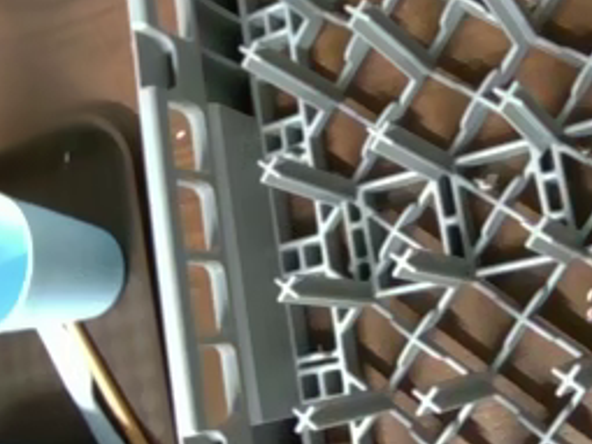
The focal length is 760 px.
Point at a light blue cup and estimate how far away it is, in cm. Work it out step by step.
Location: (35, 263)
Edge pixels: (22, 204), (39, 324)
Size in pixels = sqrt((39 - 22)^2 + (324 - 204)^2) = 121 px
Physical size ≈ 6.6 cm
Distance from the camera = focal length * physical size / size in pixels = 760 * 6.6 / 121 = 41.5 cm
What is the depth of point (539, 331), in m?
0.342
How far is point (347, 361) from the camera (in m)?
0.386
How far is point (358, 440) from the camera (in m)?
0.379
